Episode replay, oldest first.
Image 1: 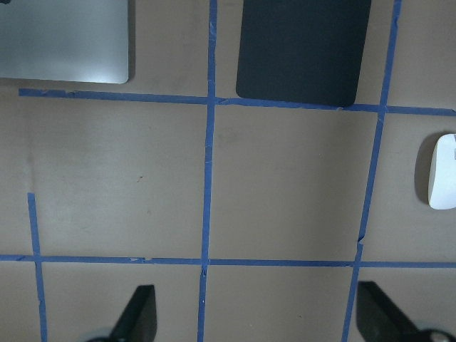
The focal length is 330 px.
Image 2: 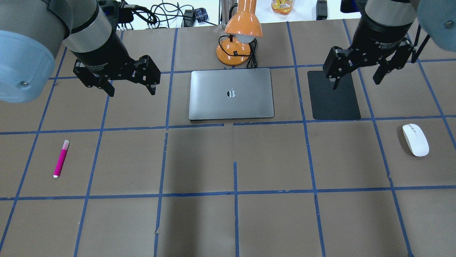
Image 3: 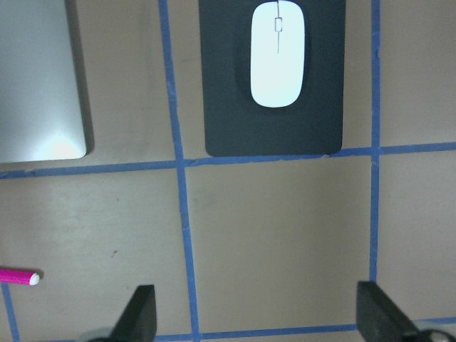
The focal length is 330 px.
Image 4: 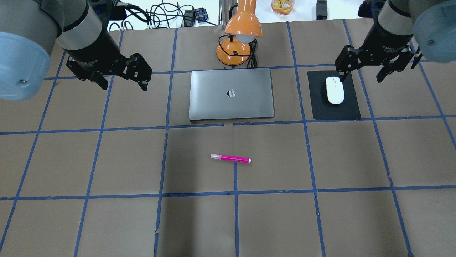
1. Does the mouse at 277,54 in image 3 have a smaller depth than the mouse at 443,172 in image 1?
Yes
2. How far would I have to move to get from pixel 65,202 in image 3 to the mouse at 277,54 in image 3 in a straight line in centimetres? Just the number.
31.3
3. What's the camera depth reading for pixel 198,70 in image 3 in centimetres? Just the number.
38.5
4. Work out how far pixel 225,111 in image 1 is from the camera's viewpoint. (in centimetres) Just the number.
45.2
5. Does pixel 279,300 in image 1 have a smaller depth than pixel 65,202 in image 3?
No
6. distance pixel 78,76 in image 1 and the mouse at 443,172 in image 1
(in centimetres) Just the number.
51.3
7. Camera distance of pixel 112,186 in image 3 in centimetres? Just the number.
41.0
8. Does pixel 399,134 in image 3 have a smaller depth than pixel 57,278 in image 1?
Yes
